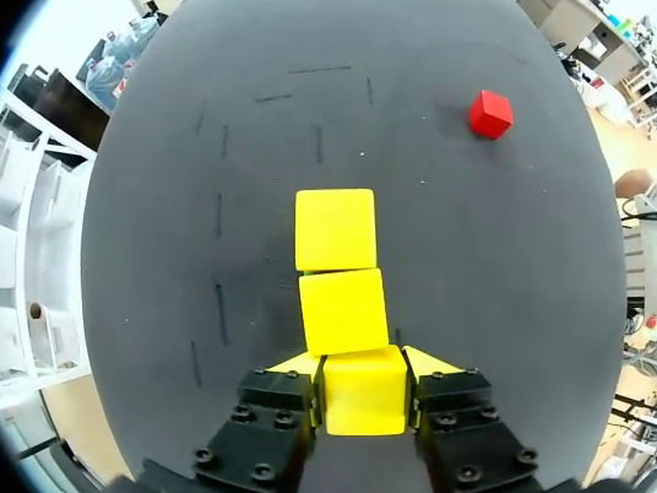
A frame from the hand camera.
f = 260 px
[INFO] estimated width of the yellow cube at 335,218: 29 millimeters
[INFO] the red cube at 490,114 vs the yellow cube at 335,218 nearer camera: the yellow cube
